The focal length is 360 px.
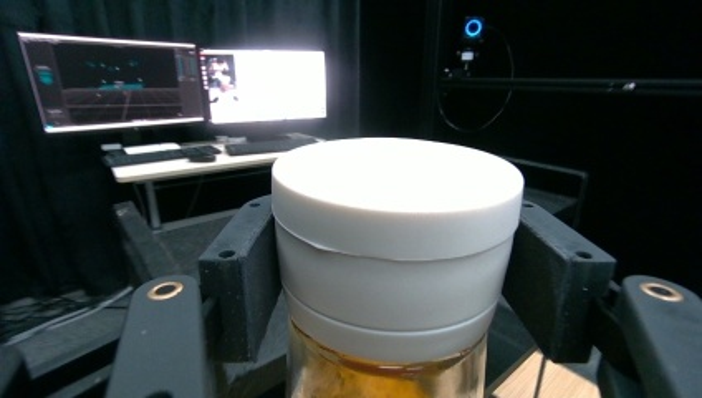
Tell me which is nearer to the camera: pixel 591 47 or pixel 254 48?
pixel 591 47

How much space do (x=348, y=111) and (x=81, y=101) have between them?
49.02 inches

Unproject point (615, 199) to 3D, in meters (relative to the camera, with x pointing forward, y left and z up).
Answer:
(1.050, -0.777, 0.000)

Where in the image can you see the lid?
(394, 194)

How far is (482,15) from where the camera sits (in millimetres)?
1316

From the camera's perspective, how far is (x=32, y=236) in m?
1.521

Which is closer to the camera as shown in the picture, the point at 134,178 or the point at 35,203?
the point at 134,178

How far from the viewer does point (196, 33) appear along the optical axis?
5.408 feet

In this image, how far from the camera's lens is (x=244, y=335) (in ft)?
0.223

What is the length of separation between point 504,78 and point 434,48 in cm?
31.1

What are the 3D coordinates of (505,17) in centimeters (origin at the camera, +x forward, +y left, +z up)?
(125.0, -54.1, 63.7)

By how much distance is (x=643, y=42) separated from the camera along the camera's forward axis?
96.1 cm

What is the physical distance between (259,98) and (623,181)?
145.1 centimetres

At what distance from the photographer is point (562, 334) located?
0.066 m

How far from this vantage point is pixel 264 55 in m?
1.656

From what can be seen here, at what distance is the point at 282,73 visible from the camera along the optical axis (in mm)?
1719

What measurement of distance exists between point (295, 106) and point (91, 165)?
93.9cm

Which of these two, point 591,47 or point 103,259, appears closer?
point 591,47
